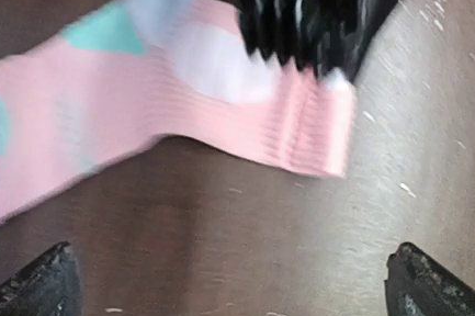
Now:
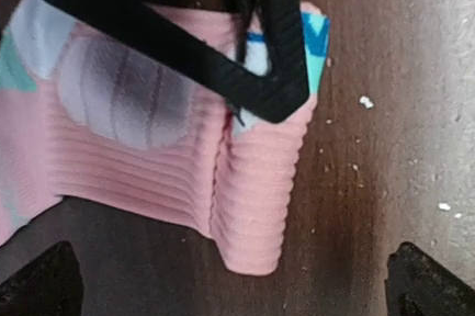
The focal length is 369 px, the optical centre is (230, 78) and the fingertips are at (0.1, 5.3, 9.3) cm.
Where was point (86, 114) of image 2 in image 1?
[190, 76]
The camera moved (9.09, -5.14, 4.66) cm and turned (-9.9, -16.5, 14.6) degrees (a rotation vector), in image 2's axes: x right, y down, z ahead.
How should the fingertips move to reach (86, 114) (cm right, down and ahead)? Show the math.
Same point in image 1: (190, 76)
Lens distortion: small
With the camera's turn undone = (190, 76) rotated by (9.9, 16.5, -14.6) degrees = (289, 8)
Shift in x = 289 − 86 = 203 px
Pixels from centre = 289 − 230 = 59 px
Depth = (focal length × move right − pixels from centre × move ahead) / shift = (369 × 9.09 − 59 × 4.66) / 203 = (3354.21 − 274.94) / 203 = 3079.27 / 203 = 15.2 cm
Right of the camera ≈ -6.3 cm
Down from the camera ≈ 1.6 cm
Offset = (right, down, depth) − fingertips = (-6.3, 1.6, 15.2) − (0.1, 5.3, 9.3) = (-6.4, -3.7, 5.9) cm
Between the fingers? no
